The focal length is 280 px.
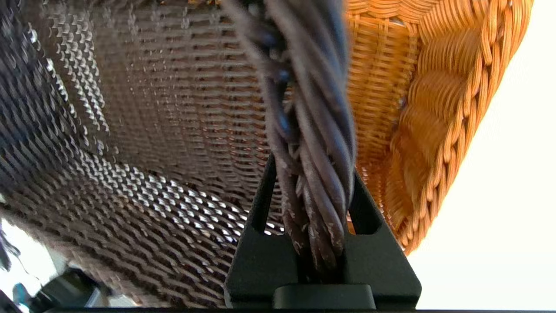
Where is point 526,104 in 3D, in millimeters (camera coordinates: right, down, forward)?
(213, -46, 239)

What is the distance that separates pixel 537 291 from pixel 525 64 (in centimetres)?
22.7

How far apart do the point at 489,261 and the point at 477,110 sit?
0.768ft

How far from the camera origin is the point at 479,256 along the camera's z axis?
0.972 ft

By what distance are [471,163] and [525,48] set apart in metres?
0.105

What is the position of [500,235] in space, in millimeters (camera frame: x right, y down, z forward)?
(225, 78, 281)

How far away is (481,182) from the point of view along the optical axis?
0.896 feet

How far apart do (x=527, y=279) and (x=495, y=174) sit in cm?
11.9

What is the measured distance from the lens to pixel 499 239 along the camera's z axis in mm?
283

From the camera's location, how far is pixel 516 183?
261 millimetres

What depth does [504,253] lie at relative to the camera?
285 millimetres

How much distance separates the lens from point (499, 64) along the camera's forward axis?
0.435 ft

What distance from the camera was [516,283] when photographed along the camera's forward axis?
290 mm

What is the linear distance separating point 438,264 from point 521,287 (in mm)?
76

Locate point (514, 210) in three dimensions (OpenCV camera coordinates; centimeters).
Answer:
(22.8, 5.0, 26.9)

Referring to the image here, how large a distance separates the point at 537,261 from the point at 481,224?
5.8cm

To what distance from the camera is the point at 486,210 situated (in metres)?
0.280

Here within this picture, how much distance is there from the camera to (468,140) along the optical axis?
151 mm
